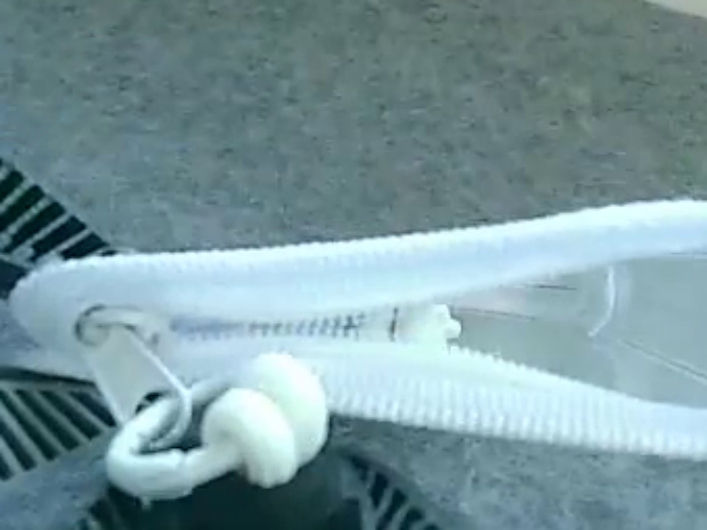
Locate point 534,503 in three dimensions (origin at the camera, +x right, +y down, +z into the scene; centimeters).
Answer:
(5.3, 7.0, 27.7)

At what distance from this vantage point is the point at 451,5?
1.565 feet

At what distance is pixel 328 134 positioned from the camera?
39.8cm

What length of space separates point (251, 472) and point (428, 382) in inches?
1.22

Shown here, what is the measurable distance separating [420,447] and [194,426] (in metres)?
0.181

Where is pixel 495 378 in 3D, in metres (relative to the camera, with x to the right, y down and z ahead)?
(0.020, 0.016, 0.131)

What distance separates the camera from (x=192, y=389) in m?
0.121

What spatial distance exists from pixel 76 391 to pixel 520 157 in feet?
0.901

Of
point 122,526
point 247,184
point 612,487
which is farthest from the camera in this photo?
point 247,184

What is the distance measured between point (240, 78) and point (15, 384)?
0.984 feet

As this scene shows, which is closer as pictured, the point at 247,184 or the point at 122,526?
the point at 122,526

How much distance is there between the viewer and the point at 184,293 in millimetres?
127

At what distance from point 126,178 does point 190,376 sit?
0.260 meters

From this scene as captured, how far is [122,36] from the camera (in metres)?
0.447

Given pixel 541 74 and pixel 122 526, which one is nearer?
pixel 122 526

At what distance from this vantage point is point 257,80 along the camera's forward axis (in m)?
0.424

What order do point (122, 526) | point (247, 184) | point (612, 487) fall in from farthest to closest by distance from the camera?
point (247, 184), point (612, 487), point (122, 526)

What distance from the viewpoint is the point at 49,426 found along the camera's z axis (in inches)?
5.77

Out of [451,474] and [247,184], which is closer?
[451,474]

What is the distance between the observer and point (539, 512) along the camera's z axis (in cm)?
27.5

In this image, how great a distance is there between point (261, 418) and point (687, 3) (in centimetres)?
44.3

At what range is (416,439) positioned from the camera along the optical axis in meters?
0.291

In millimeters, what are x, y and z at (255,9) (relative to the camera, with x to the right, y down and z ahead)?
(-49, -126, 468)
